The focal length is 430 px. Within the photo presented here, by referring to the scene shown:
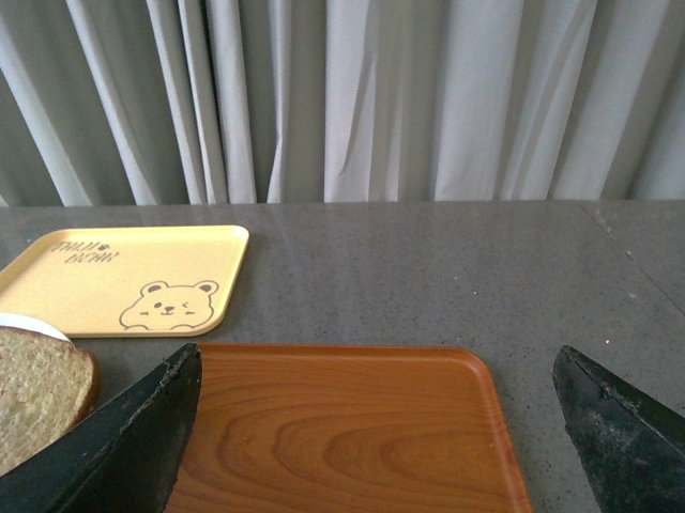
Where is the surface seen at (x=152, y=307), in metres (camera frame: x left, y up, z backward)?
(0.220, -0.053, -0.491)

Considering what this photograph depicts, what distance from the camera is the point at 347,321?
1.536 feet

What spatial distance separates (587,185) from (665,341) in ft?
1.08

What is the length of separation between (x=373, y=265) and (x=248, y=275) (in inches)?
6.31

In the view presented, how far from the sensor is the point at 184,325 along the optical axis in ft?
1.53

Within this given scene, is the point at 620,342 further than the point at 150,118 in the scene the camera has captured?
No

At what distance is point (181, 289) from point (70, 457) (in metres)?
0.48

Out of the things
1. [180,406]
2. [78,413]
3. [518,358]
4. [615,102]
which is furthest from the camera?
[615,102]

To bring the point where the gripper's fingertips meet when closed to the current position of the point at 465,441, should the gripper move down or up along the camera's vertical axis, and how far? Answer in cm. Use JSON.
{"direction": "down", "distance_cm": 12.3}

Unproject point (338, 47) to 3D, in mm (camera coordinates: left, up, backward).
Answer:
(6, 287, -567)

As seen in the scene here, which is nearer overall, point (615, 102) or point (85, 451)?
point (85, 451)

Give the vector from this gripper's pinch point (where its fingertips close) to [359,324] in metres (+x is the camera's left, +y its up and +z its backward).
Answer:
(-0.010, -0.046, -0.364)

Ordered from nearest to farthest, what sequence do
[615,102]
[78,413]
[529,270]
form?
[78,413] → [529,270] → [615,102]

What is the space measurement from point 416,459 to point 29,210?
0.74m

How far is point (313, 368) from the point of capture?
0.41 metres

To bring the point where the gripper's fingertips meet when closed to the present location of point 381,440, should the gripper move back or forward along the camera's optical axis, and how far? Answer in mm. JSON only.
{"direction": "forward", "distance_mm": 243}

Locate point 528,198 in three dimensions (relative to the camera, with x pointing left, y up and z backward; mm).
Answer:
(-305, 105, -699)

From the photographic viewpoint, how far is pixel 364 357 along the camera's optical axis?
419 millimetres

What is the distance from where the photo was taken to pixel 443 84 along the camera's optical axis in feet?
2.01

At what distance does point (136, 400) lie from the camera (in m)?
0.08

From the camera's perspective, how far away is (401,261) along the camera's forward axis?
0.57m

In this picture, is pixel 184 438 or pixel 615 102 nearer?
pixel 184 438

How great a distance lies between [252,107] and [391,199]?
263mm

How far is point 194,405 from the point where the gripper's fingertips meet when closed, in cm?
4.3

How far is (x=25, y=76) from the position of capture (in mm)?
601

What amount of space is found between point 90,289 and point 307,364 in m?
0.31

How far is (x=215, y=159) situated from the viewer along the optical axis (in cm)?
67.2
